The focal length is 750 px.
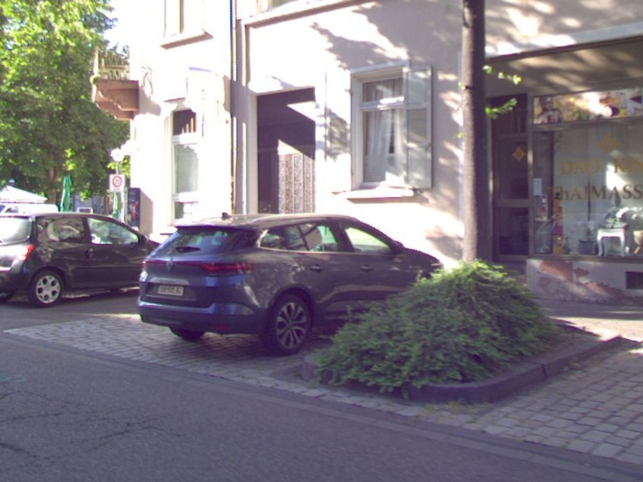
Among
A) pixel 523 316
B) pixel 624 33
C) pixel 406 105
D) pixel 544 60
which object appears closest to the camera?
pixel 523 316

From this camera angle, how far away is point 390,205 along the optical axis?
46.8 feet

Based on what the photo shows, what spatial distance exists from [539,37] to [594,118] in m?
1.59

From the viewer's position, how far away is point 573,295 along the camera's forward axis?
1209 cm

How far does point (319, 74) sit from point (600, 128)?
5.62 meters

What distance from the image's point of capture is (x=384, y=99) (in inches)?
589

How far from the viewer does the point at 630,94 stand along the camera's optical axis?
12194 mm

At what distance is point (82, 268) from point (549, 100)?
8.07 metres

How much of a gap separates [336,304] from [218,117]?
376 inches

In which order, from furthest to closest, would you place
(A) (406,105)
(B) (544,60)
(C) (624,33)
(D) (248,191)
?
(D) (248,191), (A) (406,105), (B) (544,60), (C) (624,33)

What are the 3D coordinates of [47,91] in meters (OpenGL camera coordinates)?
(-13.14, 6.94, -35.49)

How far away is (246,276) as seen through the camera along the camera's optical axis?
298 inches

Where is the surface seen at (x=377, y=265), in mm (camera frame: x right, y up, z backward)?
(670, -285, -9129)

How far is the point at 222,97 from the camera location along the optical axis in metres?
17.1

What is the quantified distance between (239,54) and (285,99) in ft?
5.36

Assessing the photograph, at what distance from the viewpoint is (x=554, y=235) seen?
1315 centimetres

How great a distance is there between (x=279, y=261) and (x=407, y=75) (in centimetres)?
707

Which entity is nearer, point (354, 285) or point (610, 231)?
point (354, 285)

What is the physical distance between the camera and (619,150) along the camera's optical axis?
39.9ft

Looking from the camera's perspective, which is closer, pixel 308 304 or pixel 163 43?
pixel 308 304

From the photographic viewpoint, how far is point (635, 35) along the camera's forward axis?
11.3 metres

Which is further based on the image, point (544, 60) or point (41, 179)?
point (41, 179)

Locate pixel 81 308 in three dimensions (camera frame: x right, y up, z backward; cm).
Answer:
(-413, -112, -1299)
